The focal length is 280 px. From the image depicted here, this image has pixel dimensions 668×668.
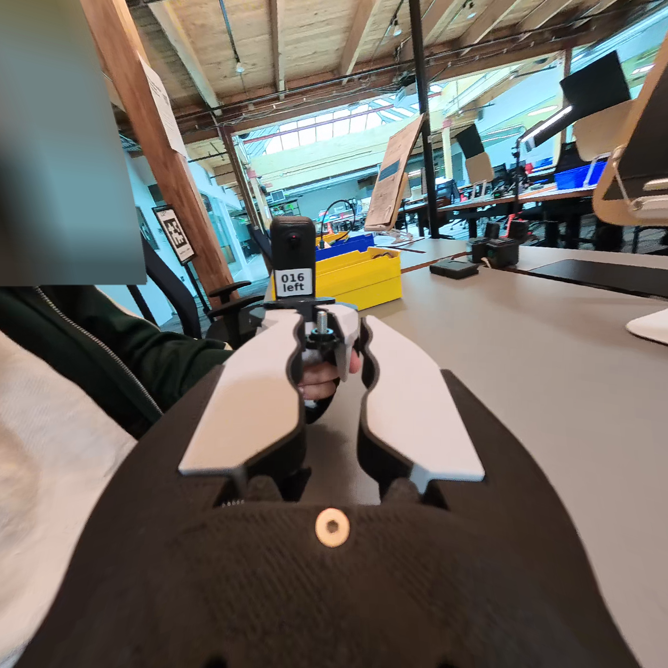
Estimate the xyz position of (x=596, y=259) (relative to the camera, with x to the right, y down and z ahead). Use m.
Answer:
(0.521, -0.148, 0.556)

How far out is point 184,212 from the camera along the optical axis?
1.69 m

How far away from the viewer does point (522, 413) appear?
0.26 meters

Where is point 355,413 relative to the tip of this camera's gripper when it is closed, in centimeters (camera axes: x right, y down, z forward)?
(2.4, 9.6, 16.9)

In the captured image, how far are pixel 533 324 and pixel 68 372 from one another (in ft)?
1.81

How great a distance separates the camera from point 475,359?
0.35 meters

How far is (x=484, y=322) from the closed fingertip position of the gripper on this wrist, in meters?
0.37

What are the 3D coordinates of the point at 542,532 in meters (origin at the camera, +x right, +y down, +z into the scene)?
(0.040, 0.038, 0.054)

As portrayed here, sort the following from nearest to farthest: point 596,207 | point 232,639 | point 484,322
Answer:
point 232,639 → point 596,207 → point 484,322

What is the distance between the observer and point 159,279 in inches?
41.63

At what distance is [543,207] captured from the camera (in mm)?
1907

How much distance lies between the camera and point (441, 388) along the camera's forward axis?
87 mm

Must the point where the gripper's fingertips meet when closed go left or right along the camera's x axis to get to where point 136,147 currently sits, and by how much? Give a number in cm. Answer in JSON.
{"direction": "left", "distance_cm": 340.0}

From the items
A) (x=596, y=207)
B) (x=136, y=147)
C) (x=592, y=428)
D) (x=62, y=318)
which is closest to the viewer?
(x=592, y=428)

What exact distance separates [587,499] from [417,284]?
0.57m

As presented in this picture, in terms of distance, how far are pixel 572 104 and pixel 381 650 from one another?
7.743ft

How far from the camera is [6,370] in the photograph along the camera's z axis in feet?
0.74

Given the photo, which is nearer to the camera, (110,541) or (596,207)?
(110,541)

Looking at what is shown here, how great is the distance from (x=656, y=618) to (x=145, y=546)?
0.724 ft

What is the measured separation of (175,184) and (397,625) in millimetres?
2066

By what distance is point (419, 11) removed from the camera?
4.206 ft

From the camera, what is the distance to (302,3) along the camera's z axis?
337.5 cm

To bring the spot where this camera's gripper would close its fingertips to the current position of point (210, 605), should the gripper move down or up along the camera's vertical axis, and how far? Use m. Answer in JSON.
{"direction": "down", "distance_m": 0.047}

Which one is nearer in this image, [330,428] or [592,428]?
[592,428]

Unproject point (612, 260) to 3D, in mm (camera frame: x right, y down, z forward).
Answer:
(527, -139, 531)

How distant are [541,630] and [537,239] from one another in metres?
3.95

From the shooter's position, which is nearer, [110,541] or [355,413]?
[110,541]
